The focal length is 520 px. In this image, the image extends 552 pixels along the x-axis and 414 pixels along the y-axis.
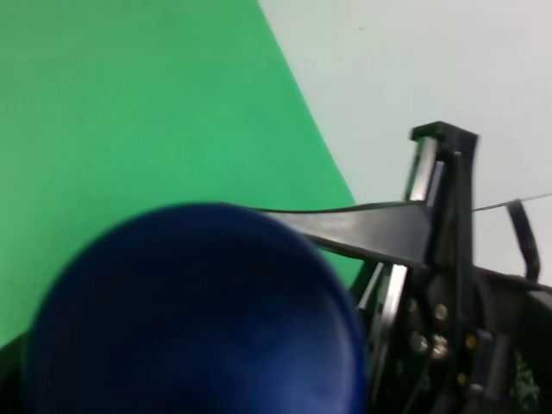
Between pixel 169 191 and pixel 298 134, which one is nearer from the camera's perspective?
pixel 169 191

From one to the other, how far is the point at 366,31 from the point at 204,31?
0.541 ft

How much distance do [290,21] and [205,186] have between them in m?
0.209

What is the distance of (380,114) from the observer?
583mm

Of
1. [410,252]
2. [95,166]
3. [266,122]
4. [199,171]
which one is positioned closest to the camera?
[410,252]

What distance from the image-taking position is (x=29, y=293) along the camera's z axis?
40.6 cm

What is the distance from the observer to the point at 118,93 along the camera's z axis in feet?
1.516

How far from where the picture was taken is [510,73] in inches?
19.79

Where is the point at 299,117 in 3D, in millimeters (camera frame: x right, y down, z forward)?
(29, -100, 605)

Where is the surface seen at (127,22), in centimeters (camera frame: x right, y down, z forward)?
(-13.4, -16.4, 48.0)

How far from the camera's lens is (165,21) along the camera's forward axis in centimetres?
50.3

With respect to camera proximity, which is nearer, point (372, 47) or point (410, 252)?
point (410, 252)

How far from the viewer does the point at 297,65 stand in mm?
593

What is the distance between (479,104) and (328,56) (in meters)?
0.165

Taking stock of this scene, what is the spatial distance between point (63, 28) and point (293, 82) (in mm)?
254

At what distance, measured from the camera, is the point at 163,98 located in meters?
0.490

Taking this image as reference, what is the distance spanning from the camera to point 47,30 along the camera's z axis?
44.0cm

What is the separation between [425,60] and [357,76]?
0.073 metres

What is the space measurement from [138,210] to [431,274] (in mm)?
340

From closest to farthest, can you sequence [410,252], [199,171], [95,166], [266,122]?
[410,252] < [95,166] < [199,171] < [266,122]

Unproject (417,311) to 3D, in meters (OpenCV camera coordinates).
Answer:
(0.047, 0.035, 0.174)

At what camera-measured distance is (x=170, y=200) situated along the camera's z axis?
486 millimetres
